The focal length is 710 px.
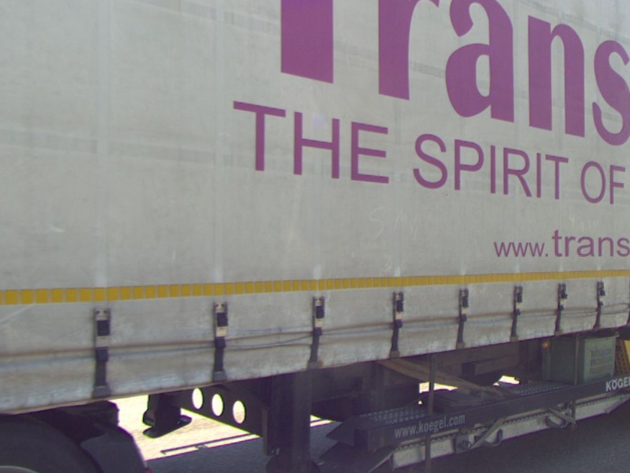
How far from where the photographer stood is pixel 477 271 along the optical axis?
4.28 meters

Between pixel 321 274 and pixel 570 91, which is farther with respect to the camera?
pixel 570 91

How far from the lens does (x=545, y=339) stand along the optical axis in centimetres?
558

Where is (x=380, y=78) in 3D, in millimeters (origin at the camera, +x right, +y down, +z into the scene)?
(348, -804, 3778)

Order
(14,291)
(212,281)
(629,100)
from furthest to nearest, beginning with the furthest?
(629,100), (212,281), (14,291)

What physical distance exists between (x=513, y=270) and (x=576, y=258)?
723mm

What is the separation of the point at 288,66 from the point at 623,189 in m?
3.28

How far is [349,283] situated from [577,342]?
2974 millimetres

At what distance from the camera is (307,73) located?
3431mm

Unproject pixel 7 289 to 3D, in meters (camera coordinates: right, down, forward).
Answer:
(-1.05, 0.17, 2.45)

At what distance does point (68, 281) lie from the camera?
258 cm

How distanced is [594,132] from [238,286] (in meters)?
3.30

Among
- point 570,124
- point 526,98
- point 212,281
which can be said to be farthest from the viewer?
point 570,124

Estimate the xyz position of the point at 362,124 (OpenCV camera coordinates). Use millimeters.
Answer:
(245, -552, 3673)

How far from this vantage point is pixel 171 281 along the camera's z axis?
9.53 feet

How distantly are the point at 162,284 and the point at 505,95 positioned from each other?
103 inches

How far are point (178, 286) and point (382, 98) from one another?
5.00 feet

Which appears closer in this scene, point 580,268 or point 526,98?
point 526,98

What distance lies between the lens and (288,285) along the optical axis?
322 cm

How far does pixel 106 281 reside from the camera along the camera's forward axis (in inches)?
106

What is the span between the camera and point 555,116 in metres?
4.87

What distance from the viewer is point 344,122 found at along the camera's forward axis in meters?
3.58

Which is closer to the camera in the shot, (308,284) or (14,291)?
(14,291)
